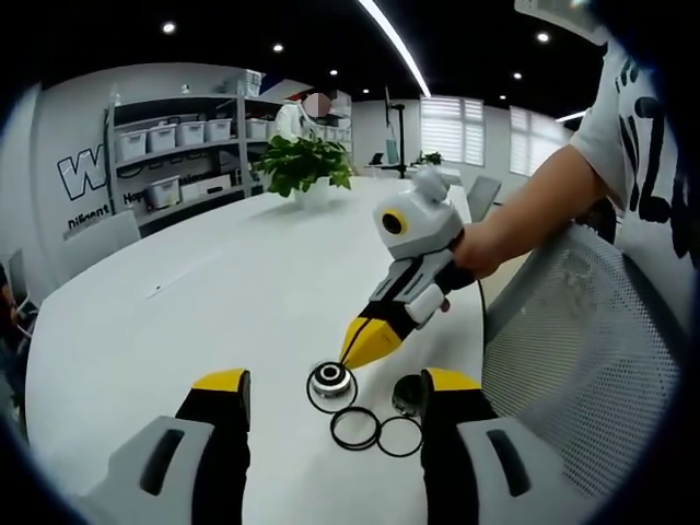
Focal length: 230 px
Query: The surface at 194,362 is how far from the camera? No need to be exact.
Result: It's 24 cm away.
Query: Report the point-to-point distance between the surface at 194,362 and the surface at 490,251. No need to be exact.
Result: I get 38 cm.
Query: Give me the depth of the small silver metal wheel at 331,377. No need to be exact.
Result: Roughly 21 cm from the viewpoint.
